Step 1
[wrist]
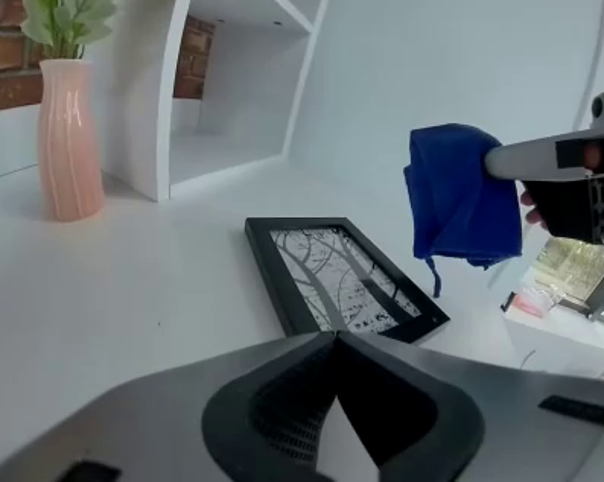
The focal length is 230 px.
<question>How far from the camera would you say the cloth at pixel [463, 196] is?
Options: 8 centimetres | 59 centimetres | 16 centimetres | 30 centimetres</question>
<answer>16 centimetres</answer>
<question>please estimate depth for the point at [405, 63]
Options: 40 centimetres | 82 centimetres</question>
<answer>40 centimetres</answer>
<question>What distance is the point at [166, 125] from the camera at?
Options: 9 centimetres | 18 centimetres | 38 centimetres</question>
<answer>18 centimetres</answer>
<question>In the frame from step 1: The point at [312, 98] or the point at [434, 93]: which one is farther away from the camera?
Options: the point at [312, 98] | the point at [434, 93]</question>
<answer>the point at [312, 98]</answer>
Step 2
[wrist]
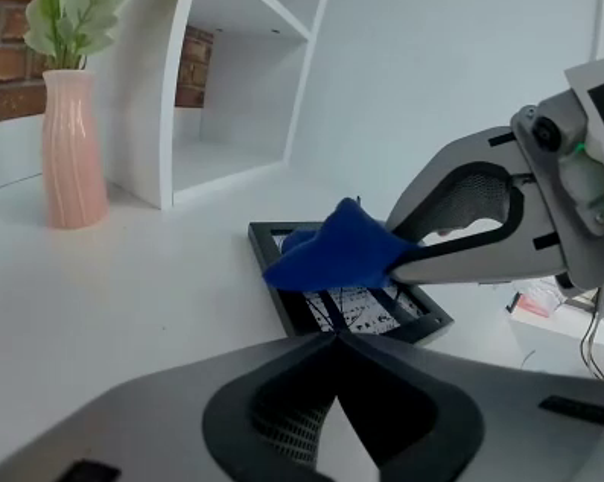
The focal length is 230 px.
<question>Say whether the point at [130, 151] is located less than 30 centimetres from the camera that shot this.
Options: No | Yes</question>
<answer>Yes</answer>
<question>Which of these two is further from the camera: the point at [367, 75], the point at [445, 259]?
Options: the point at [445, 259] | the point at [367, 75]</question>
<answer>the point at [367, 75]</answer>
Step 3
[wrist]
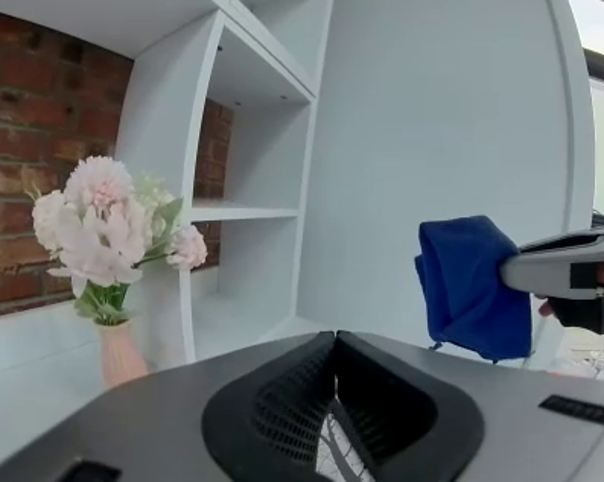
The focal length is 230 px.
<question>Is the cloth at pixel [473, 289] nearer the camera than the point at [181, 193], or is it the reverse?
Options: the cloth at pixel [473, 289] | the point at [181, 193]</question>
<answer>the cloth at pixel [473, 289]</answer>
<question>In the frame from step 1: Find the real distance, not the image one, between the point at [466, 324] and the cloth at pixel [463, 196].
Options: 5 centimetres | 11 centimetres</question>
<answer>11 centimetres</answer>
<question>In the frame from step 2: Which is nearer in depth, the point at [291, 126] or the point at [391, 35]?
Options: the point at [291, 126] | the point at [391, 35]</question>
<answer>the point at [291, 126]</answer>
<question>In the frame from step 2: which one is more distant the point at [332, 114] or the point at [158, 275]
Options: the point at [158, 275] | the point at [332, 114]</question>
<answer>the point at [332, 114]</answer>
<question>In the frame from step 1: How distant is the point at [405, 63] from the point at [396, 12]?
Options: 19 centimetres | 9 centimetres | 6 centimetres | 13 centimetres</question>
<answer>13 centimetres</answer>
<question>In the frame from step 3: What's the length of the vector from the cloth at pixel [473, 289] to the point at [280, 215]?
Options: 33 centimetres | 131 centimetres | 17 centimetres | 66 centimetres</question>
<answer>33 centimetres</answer>
